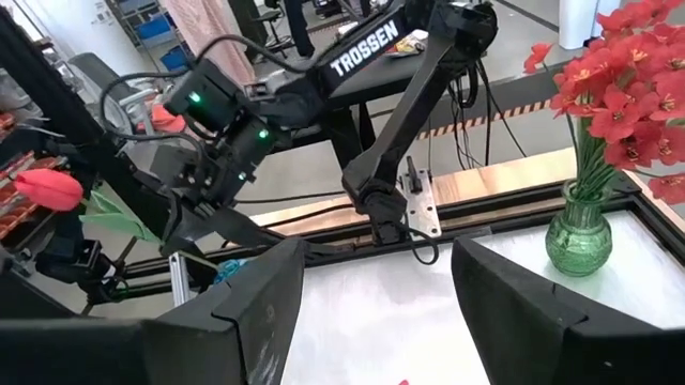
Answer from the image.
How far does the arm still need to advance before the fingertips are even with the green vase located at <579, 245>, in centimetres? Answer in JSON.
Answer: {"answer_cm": 28.0}
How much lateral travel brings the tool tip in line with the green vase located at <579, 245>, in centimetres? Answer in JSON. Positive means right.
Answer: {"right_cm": 27.9}
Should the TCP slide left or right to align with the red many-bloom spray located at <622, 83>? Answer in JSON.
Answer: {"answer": "right"}
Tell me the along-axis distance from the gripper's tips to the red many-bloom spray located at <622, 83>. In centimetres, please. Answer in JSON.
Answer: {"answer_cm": 19.9}
